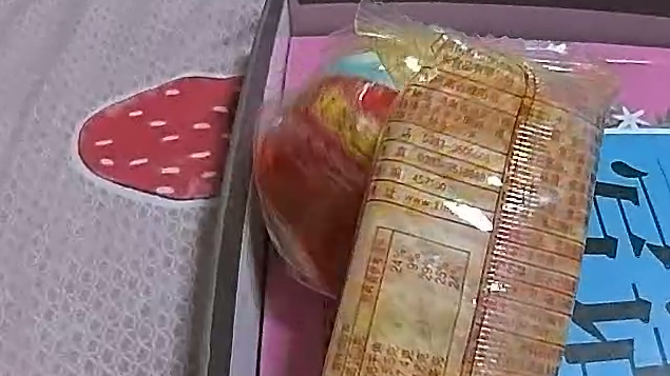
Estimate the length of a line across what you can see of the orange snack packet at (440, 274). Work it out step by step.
Physical size ≈ 3.8 cm
Edges: (349, 259), (573, 296)
Apparent size = √((573 - 349)² + (296 - 259)²) = 227 px
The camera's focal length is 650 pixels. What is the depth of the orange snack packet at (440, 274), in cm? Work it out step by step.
Distance from the camera = focal length · physical size / apparent size = 650 · 3.8 / 227 = 10.9 cm
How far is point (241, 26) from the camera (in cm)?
21.8
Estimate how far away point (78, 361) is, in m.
0.14
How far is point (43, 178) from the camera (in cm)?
17.0
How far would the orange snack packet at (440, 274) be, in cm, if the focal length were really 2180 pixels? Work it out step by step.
Distance from the camera = focal length · physical size / apparent size = 2180 · 3.8 / 227 = 36.5 cm
